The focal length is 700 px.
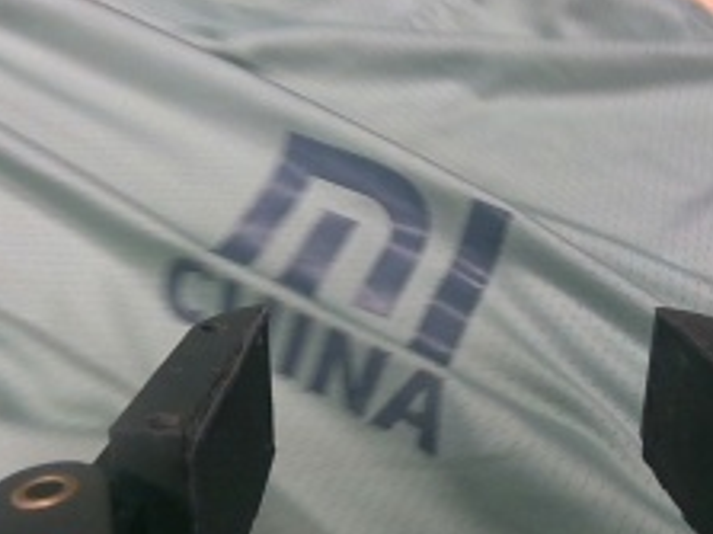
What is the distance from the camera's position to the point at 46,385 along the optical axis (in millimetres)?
164

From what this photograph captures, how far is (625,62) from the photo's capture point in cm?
22.6

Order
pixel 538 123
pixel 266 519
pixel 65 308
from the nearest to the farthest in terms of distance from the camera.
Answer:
pixel 266 519, pixel 65 308, pixel 538 123

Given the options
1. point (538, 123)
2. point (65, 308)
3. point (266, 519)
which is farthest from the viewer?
point (538, 123)

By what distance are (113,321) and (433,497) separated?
3.48 inches

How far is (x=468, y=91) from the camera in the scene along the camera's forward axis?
0.716 feet

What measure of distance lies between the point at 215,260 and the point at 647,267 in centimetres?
11.4

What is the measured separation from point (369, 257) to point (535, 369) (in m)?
0.052

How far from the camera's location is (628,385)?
0.535ft

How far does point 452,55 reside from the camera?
0.746 feet

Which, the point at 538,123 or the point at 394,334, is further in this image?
the point at 538,123

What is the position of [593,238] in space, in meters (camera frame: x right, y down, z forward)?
(0.065, -0.008, 0.187)

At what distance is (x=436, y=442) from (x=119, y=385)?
0.244 feet

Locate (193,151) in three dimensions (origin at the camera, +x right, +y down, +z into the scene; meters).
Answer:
(-0.046, -0.033, 0.205)

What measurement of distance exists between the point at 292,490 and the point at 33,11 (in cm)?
18.5

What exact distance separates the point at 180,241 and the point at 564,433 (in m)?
0.109

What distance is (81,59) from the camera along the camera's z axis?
22.7 cm

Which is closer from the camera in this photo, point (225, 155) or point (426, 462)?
point (426, 462)

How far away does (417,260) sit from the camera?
0.183m

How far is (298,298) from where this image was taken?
0.177 m

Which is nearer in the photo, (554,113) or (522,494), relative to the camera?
(522,494)

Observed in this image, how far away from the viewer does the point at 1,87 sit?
22.0 cm

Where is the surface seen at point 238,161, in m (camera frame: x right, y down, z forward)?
(-0.033, -0.030, 0.203)
